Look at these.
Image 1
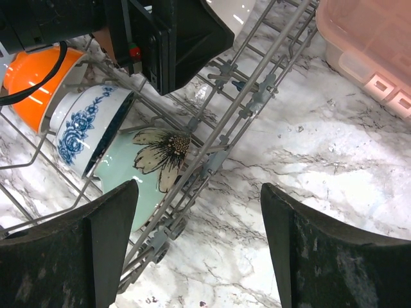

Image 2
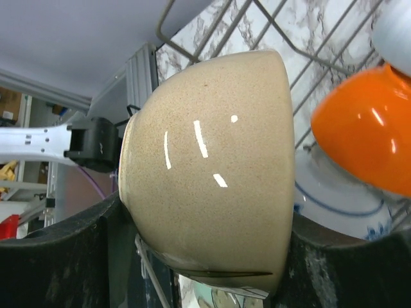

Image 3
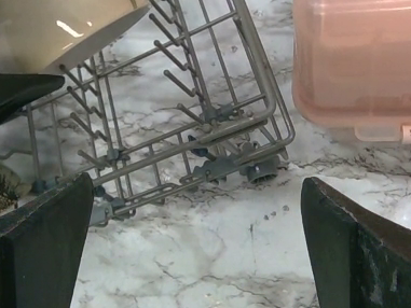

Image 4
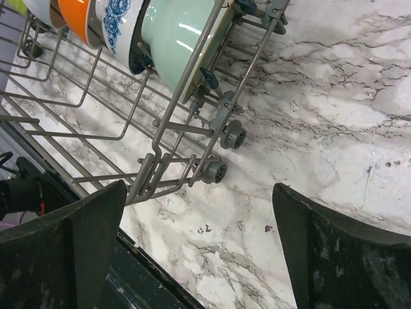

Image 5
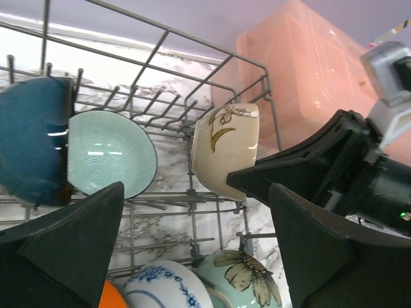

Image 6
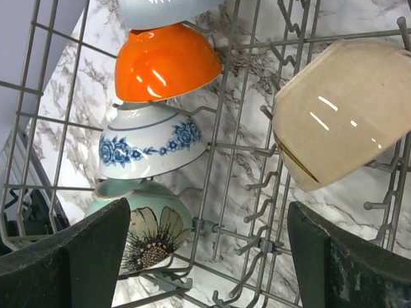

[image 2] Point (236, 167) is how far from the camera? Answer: 0.075 metres
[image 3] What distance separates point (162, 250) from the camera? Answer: 0.402 metres
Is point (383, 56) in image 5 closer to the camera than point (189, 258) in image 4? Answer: yes
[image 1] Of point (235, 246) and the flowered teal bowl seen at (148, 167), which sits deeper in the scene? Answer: point (235, 246)
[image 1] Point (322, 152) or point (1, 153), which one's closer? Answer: point (322, 152)
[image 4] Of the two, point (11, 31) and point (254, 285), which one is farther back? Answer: point (11, 31)
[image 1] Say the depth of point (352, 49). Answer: 0.177 metres
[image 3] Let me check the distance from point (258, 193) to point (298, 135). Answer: 0.064 metres
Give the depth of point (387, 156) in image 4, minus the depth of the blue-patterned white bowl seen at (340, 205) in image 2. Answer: 0.066 metres
